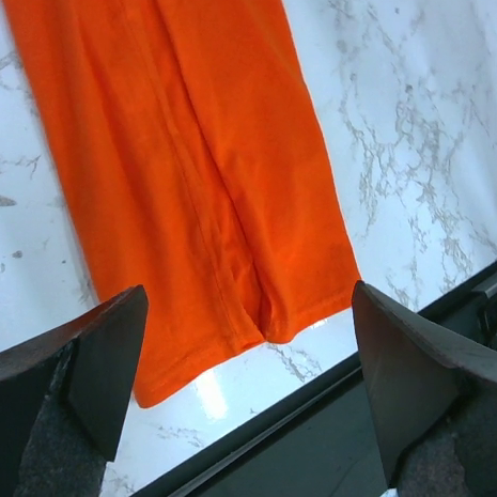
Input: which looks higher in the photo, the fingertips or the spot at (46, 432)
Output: In the photo, the fingertips appear higher than the spot at (46, 432).
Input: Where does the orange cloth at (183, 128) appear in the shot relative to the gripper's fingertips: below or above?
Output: In the shot, the orange cloth at (183, 128) is above the gripper's fingertips.
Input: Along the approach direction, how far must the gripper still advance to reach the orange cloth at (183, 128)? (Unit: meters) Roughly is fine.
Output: About 0.18 meters, forward only.
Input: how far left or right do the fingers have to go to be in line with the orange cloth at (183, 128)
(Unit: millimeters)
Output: Something like 48 millimeters to the left.
